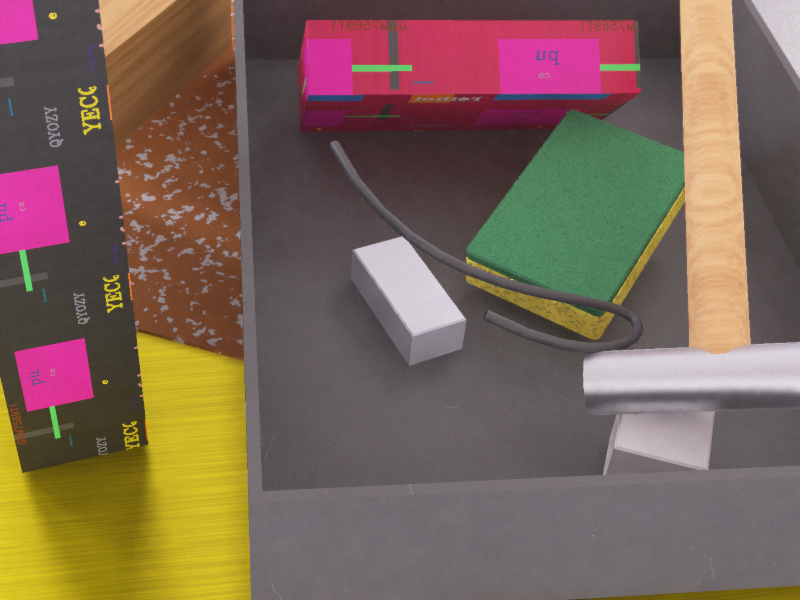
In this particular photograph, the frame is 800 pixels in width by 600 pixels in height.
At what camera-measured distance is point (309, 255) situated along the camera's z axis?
0.63 metres

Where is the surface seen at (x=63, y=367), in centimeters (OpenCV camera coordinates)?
(-13.5, 2.7, 48.7)

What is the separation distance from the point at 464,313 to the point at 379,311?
44 mm

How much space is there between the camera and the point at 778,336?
61.2cm

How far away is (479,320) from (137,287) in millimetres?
172

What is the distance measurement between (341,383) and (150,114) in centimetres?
23.7

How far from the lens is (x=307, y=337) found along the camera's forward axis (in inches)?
23.15

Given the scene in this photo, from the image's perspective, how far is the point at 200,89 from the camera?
0.74 metres

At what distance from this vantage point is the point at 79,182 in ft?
1.41

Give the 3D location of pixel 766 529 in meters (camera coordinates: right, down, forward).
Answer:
(0.143, 0.090, 0.476)

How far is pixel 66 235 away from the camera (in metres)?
0.44

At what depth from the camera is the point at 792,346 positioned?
0.49 meters

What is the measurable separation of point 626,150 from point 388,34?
136 mm

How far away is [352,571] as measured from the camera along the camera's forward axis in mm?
463

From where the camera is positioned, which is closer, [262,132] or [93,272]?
[93,272]

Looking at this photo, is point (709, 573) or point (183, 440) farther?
point (183, 440)

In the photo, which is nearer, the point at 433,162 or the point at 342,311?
the point at 342,311

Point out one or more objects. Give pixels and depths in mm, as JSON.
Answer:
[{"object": "sponge", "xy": [581, 219], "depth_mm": 603}]
